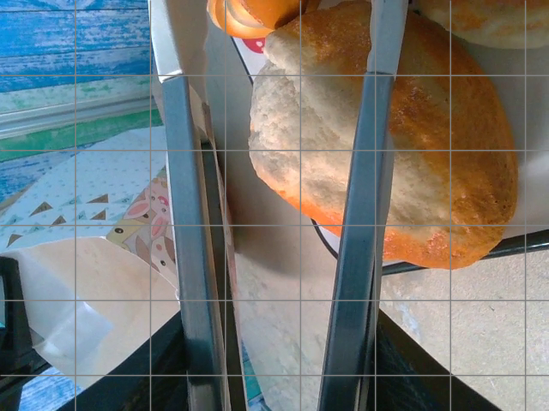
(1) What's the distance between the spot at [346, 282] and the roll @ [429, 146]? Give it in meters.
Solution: 0.053 metres
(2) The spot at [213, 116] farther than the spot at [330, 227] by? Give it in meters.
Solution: 0.279 metres
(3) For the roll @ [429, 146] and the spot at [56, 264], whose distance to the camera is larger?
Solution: the spot at [56, 264]
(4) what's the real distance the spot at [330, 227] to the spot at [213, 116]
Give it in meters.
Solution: 0.319 metres
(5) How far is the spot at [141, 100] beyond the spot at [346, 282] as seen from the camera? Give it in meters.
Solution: 0.675 metres
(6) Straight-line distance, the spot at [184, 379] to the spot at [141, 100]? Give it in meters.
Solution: 0.776 metres
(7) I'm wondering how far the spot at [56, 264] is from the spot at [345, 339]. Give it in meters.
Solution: 0.308 metres
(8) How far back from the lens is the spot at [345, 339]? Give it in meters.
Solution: 0.077 metres
